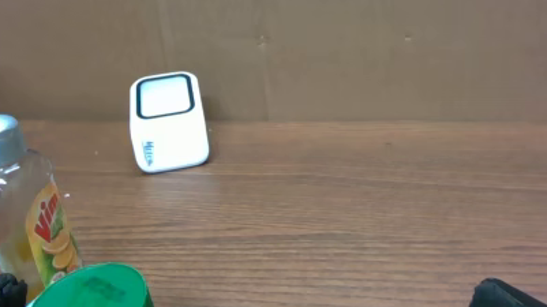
Would turning the camera left swing it away from or toward the bottle at [17, 214]?
[A] away from
[B] toward
[B] toward
If this photo were flipped top to bottom, which half would the bottle at [17, 214] appear in, left or right?
[A] left
[B] right
[A] left
